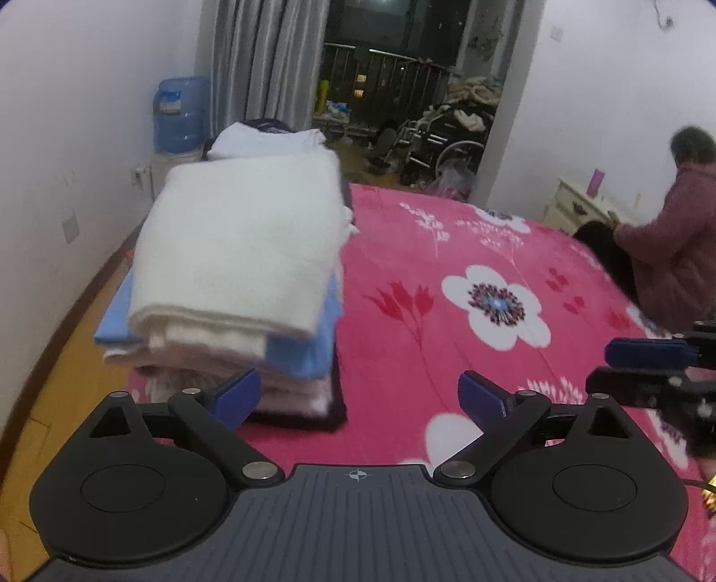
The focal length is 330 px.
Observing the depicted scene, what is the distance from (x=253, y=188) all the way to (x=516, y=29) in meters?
2.677

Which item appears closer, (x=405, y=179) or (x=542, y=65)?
(x=542, y=65)

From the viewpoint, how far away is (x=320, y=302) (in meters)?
0.274

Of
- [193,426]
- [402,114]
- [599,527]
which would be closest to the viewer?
[599,527]

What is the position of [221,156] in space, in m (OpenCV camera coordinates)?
(-0.224, -0.225, 0.479)

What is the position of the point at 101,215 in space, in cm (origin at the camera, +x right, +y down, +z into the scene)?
(-96.6, -30.1, 95.5)

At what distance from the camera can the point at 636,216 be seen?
4.660 ft

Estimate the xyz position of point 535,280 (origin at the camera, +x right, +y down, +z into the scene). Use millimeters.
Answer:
(414, -37, 719)

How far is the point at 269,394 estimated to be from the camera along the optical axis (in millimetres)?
311

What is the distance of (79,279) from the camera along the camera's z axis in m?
0.878

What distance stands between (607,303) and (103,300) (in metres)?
1.639

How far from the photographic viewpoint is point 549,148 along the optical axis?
1.589m

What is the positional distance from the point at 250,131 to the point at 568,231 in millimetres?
1657

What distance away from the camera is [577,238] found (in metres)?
1.073

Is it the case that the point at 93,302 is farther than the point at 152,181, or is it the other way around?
the point at 152,181

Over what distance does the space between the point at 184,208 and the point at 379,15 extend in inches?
128.32

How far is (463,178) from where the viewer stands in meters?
1.998

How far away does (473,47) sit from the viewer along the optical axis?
2349mm

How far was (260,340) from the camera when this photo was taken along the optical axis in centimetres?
23.4

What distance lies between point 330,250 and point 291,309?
0.067 metres

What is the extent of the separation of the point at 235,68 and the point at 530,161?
5.411ft

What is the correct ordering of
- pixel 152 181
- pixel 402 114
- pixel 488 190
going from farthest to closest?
pixel 402 114 → pixel 488 190 → pixel 152 181

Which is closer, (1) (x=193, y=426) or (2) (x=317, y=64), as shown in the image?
(1) (x=193, y=426)
